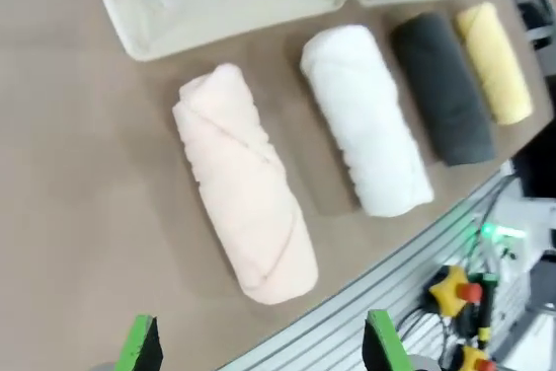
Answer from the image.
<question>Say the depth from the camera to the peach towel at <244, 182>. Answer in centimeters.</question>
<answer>30.6 centimeters</answer>
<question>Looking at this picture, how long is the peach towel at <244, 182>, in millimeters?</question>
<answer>210 millimeters</answer>
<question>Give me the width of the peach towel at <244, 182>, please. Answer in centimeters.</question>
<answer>8.0 centimeters</answer>
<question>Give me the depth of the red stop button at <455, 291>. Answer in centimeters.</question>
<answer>63.6 centimeters</answer>
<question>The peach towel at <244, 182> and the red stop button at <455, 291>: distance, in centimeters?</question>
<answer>54.3 centimeters</answer>
